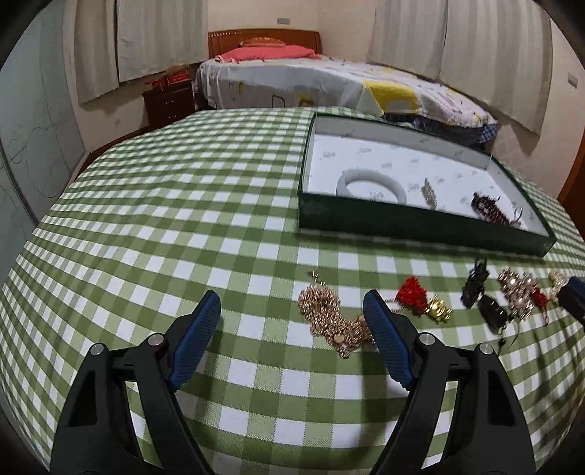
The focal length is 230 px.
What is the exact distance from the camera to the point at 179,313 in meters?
0.125

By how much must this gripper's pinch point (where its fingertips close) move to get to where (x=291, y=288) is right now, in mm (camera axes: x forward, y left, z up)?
(11, 1, 1)

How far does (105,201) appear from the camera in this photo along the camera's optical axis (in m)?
0.209

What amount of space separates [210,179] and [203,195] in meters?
0.029

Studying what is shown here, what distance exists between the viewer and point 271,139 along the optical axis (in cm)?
30.3

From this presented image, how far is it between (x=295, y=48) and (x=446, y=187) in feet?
7.372

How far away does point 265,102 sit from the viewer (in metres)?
0.829

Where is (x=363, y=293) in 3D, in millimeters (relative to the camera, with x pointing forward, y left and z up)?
(138, -46, -38)

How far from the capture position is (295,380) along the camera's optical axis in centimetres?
10.1

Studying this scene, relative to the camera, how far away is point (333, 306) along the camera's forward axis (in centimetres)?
13.1

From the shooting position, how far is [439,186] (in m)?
0.231

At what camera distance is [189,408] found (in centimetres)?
8.5

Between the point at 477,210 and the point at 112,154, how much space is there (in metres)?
0.592

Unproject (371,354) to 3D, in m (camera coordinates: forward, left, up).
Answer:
(0.110, -0.045, -0.067)

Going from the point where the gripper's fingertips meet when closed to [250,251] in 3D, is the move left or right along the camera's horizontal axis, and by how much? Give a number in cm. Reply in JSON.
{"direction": "left", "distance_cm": 3.0}

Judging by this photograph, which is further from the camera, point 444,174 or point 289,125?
point 289,125

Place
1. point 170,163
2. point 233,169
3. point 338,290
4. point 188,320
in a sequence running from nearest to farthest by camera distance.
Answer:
point 188,320 → point 338,290 → point 233,169 → point 170,163

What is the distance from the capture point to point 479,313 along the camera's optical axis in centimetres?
11.9

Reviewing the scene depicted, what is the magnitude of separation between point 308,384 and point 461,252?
16.7 centimetres

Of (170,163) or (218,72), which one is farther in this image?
(218,72)

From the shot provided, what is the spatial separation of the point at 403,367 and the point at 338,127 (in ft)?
1.042

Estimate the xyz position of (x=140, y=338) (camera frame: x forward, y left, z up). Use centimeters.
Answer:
(10.9, 9.7, -6.5)

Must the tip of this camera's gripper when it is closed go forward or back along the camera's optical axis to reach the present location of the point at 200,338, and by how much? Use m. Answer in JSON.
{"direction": "back", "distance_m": 0.046}

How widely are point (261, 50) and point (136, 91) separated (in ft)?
4.156

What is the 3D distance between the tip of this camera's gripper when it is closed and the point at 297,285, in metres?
0.013

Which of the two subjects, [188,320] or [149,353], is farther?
[188,320]

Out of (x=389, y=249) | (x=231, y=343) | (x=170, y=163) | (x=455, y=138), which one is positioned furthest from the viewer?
(x=455, y=138)
